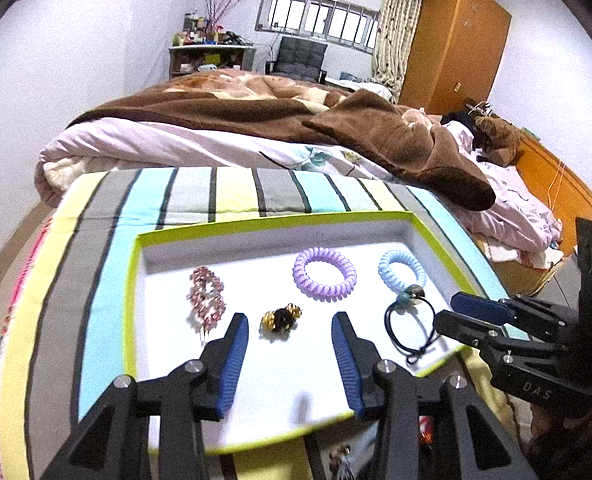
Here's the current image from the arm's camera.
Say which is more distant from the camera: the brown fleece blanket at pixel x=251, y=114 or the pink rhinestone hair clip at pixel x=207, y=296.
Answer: The brown fleece blanket.
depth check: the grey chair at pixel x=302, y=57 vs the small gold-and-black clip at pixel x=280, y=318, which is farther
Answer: The grey chair.
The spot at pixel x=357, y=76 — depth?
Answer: Around 2.092 m.
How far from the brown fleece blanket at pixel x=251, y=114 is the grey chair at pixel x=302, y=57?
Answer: Around 1.923 m.
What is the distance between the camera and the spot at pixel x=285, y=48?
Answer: Around 1.848 m.
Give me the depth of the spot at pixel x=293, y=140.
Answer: Around 0.545 m.
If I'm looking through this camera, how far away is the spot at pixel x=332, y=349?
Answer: Around 0.162 m.
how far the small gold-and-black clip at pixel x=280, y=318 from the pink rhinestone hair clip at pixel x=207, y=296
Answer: Around 0.056 m.
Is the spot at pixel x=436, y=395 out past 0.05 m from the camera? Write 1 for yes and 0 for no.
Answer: 1
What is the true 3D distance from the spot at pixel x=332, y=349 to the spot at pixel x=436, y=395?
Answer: Around 0.104 m.
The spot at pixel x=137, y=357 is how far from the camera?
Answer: Around 0.110 m.
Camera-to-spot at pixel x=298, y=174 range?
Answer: Around 0.330 m.
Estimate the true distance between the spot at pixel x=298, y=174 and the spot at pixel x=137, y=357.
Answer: Around 0.286 m.
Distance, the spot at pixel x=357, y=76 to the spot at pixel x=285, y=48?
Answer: Around 0.774 m.
